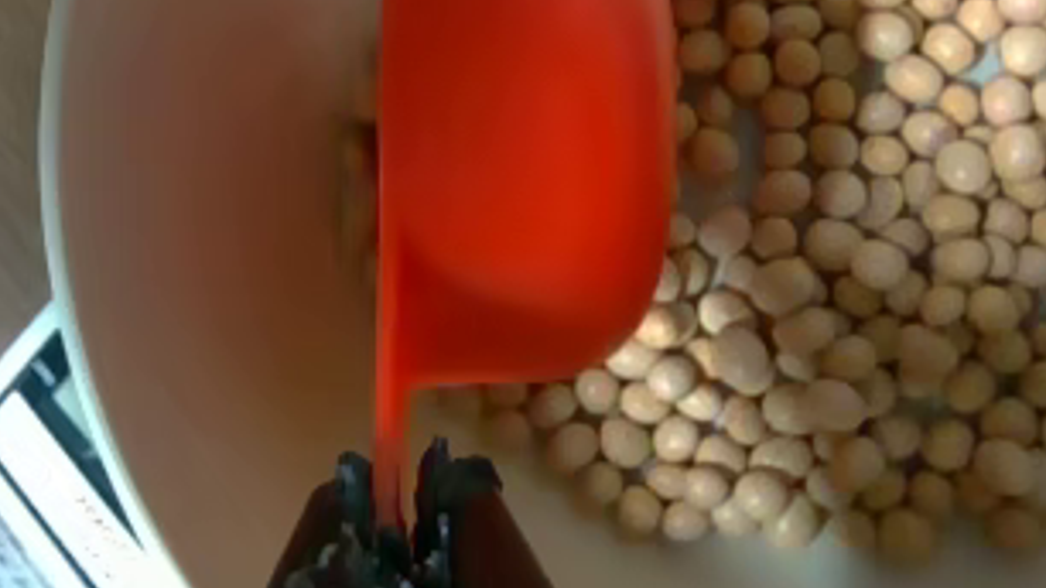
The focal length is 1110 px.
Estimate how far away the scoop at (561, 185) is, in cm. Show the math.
True span ≈ 2.7 cm
Edges: (380, 184), (670, 186)
Span in the image = √((670 − 380)² + (186 − 184)²) = 290 px
Depth = focal length × true span / span in the image = 1110 × 2.7 / 290 = 10.3 cm
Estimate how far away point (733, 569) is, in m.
0.153
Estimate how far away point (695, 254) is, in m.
0.159
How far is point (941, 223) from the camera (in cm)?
15.0
